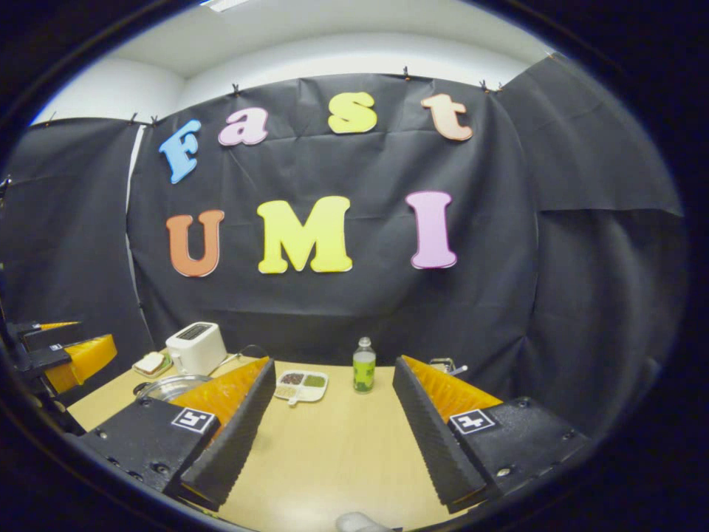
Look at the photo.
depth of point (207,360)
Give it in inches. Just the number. 25.5
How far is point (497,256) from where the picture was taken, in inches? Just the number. 31.7
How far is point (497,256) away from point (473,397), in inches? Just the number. 34.6
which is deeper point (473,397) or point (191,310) point (191,310)
